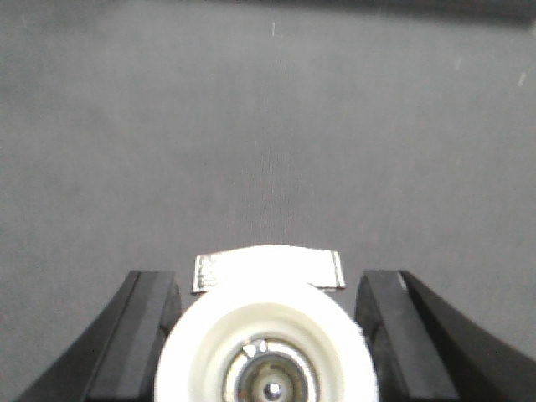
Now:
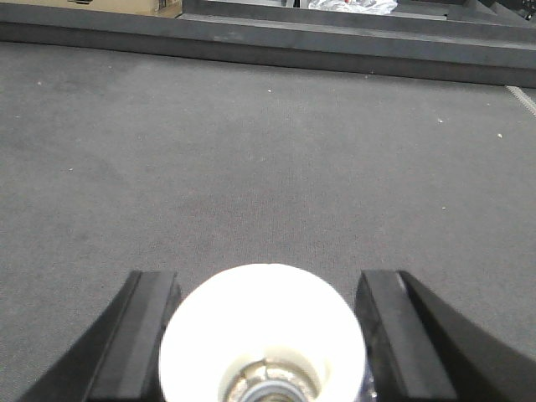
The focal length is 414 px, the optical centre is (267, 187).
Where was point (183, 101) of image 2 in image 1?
[180, 41]
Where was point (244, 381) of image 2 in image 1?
moved
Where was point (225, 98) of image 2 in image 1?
[225, 37]
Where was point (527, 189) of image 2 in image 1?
out of view
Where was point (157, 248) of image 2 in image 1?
[154, 204]
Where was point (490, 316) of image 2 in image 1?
[503, 275]
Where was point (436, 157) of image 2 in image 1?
[453, 103]
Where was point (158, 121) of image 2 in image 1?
[153, 63]
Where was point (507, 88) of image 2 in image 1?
[532, 24]
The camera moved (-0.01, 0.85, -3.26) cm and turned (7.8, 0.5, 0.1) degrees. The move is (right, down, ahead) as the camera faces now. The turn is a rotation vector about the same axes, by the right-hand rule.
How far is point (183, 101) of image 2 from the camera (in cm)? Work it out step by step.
In image 1: (180, 41)
Lens distortion: small
Corrected for the turn = (180, 41) rotated by (-7.8, -0.5, -0.1) degrees = (179, 102)
Disparity in x = 179 − 183 = -4 px, too small to triangulate
Estimated depth ≈ 74.3 cm
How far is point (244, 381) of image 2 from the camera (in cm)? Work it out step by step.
In image 1: it moved, so can't triangulate
Estimated depth ≈ 10.4 cm
